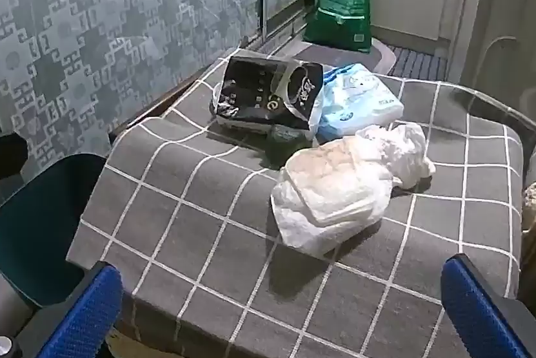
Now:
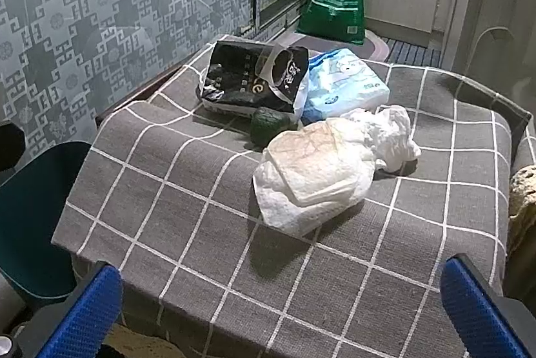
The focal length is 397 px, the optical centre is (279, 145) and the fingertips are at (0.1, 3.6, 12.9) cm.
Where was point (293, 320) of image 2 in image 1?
[312, 338]
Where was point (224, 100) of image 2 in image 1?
[239, 117]
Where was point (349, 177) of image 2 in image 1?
[368, 196]
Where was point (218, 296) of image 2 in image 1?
[236, 315]
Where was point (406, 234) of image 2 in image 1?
[423, 252]
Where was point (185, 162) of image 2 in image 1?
[202, 180]
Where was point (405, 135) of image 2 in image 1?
[420, 152]
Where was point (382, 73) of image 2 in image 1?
[395, 88]
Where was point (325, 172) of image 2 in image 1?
[344, 192]
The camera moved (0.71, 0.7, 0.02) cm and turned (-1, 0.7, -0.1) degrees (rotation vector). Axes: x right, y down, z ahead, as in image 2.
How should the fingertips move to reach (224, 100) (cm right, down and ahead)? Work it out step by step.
Match in image 1: (239, 117)
Lens distortion: small
Without the rotation = (239, 117) rotated by (1, -0.7, 0.1) degrees = (234, 110)
Shift in x = 234 − 224 = 10 px
Pixels from centre = 234 − 279 = -45 px
Depth = (focal length × move right − pixels from centre × move ahead) ÷ shift = (397 × 0.71 − (-45) × 0.02) ÷ 10 = (281.87 − (-0.9)) ÷ 10 = 282.77 ÷ 10 = 28.3 cm
Right of the camera = (x − centre x) × depth ÷ focal length = (224 − 279) × 28.3 ÷ 397 = -3.9 cm
Down from the camera = (y − centre y) × depth ÷ focal length = (100 − 145) × 28.3 ÷ 397 = -3.2 cm
Offset = (right, down, depth) − fingertips = (-3.9, -3.2, 28.3) − (0.1, 3.6, 12.9) = (-4.0, -6.8, 15.4) cm
Between the fingers? no
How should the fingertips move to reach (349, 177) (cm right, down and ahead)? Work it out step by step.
Match in image 1: (368, 196)
Lens distortion: small
Without the rotation = (368, 196) rotated by (1, -0.7, 0.1) degrees = (363, 189)
Shift in x = 363 − 349 = 14 px
Pixels from centre = 363 − 279 = 84 px
Depth = (focal length × move right − pixels from centre × move ahead) ÷ shift = (397 × 0.71 − 84 × 0.02) ÷ 14 = (281.87 − 1.68) ÷ 14 = 280.19 ÷ 14 = 20.0 cm
Right of the camera = (x − centre x) × depth ÷ focal length = (349 − 279) × 20.0 ÷ 397 = 3.5 cm
Down from the camera = (y − centre y) × depth ÷ focal length = (177 − 145) × 20.0 ÷ 397 = 1.6 cm
Offset = (right, down, depth) − fingertips = (3.5, 1.6, 20.0) − (0.1, 3.6, 12.9) = (3.4, -2.0, 7.1) cm
Between the fingers? no
